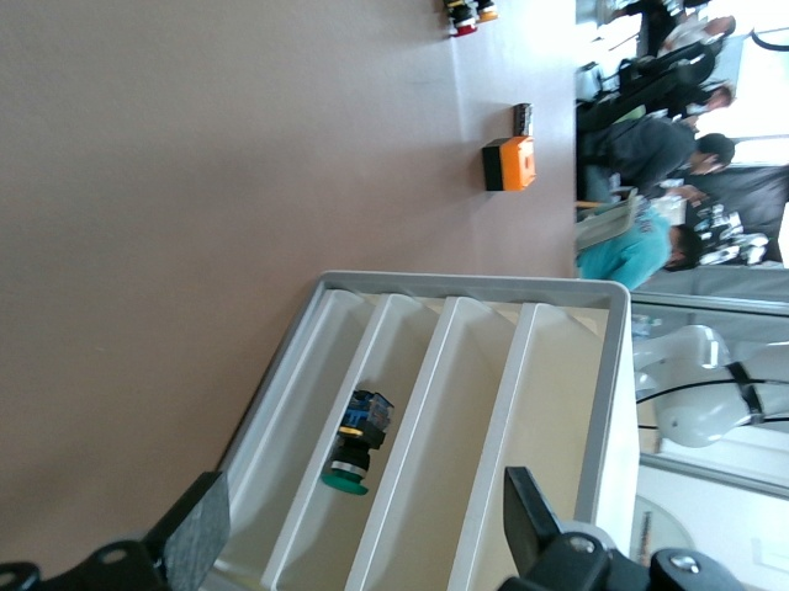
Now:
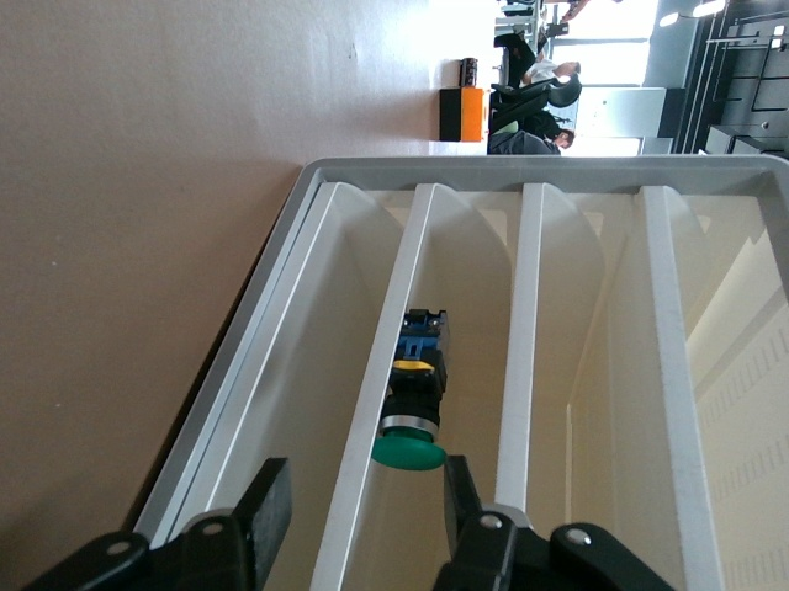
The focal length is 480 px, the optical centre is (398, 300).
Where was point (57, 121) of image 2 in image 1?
[146, 321]
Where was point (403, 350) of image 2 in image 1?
[348, 418]
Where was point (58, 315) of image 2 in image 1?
[151, 409]
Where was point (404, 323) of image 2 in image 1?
[352, 399]
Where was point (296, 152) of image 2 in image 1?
[306, 271]
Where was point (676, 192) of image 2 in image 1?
[551, 306]
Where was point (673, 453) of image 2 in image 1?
[472, 505]
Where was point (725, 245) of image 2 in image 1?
[602, 343]
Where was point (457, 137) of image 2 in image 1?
[501, 187]
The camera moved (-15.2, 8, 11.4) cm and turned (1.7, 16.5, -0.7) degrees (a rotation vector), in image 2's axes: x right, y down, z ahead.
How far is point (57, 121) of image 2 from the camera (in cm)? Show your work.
In image 1: (146, 321)
Lens distortion: small
With the camera's turn undone = (146, 321) rotated by (-1.7, -16.5, 0.7) degrees = (-70, 337)
Parallax in y = 337 - 121 = 216 px
Pixels from centre = 337 - 300 = 37 px
Depth = (focal length * move down - pixels from centre * move ahead) / parallax = (480 * 8 - 37 * 11.4) / 216 = (3840 - 421.8) / 216 = 3418.2 / 216 = 15.8 cm
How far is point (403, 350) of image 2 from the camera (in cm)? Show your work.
In image 1: (348, 418)
Lens distortion: small
With the camera's turn undone = (348, 418) rotated by (-1.7, -16.5, 0.7) degrees = (197, 441)
Parallax in x = 197 - 403 = -206 px
Pixels from centre = 197 - 398 = -201 px
Depth = (focal length * move right - pixels from centre * move ahead) / parallax = (480 * (-15.2) - (-201) * 11.4) / (-206) = (-7296 - (-2291.4)) / (-206) = -5004.6 / (-206) = 24.3 cm
